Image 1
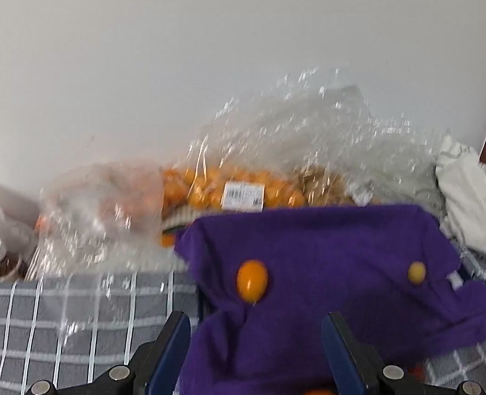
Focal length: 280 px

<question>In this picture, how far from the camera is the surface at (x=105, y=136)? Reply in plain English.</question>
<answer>The distance between the lens and the surface at (x=105, y=136) is 42.9 centimeters.</answer>
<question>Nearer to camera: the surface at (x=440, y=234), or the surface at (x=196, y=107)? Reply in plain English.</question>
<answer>Between the surface at (x=440, y=234) and the surface at (x=196, y=107), the one more in the foreground is the surface at (x=440, y=234).</answer>
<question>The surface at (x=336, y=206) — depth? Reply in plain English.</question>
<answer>Relative to the camera, the surface at (x=336, y=206) sits at a depth of 36.1 centimeters.</answer>
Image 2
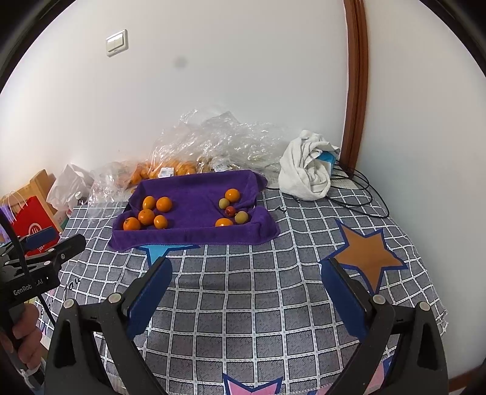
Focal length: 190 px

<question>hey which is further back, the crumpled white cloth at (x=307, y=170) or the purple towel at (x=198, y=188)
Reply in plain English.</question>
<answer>When the crumpled white cloth at (x=307, y=170) and the purple towel at (x=198, y=188) are compared by camera distance, the farther is the purple towel.</answer>
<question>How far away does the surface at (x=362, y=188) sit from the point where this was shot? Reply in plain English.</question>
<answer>The surface at (x=362, y=188) has a depth from the camera of 50.8 centimeters.</answer>
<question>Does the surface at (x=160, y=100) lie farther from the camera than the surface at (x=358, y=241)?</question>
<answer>yep</answer>
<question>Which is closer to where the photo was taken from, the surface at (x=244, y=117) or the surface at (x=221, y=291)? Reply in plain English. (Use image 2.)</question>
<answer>The surface at (x=244, y=117) and the surface at (x=221, y=291) differ in depth, and the closer of them is the surface at (x=221, y=291).</answer>
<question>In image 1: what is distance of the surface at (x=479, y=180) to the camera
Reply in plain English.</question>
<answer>The distance from the camera to the surface at (x=479, y=180) is 34.7 centimeters.</answer>
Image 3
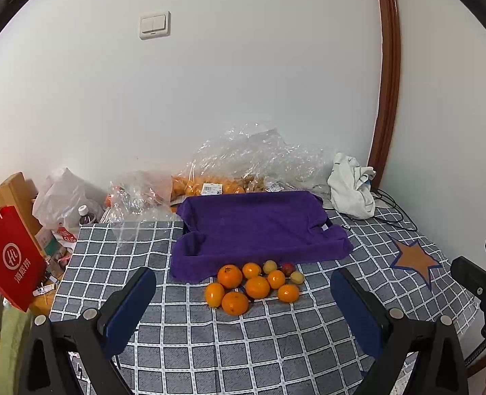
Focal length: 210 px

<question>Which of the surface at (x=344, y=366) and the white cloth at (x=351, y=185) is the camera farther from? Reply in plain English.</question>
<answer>When the surface at (x=344, y=366) and the white cloth at (x=351, y=185) are compared by camera distance, the farther is the white cloth at (x=351, y=185).</answer>
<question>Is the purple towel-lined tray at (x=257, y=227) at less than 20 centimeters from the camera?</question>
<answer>nope</answer>
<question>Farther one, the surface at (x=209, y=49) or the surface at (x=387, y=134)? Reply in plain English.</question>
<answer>Between the surface at (x=209, y=49) and the surface at (x=387, y=134), the more distant from the lens is the surface at (x=387, y=134).</answer>
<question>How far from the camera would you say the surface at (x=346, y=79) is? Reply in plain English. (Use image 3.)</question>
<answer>The estimated depth of the surface at (x=346, y=79) from the camera is 57.7 centimeters.</answer>
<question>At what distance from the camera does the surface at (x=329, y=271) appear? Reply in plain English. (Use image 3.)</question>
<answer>Looking through the camera, the surface at (x=329, y=271) is about 36.7 centimeters away.</answer>
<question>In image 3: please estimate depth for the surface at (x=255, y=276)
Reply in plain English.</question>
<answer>The range from the camera to the surface at (x=255, y=276) is 34.1 centimeters.</answer>
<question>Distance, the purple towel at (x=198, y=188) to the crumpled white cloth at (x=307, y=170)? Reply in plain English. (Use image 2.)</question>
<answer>Straight-line distance, the purple towel at (x=198, y=188) to the crumpled white cloth at (x=307, y=170): 29.1 centimeters.</answer>
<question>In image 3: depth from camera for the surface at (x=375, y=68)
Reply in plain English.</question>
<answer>The range from the camera to the surface at (x=375, y=68) is 55.4 centimeters.</answer>
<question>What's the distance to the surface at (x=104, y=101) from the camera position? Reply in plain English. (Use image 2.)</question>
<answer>From where the picture was taken, the surface at (x=104, y=101) is about 45.4 centimeters away.</answer>
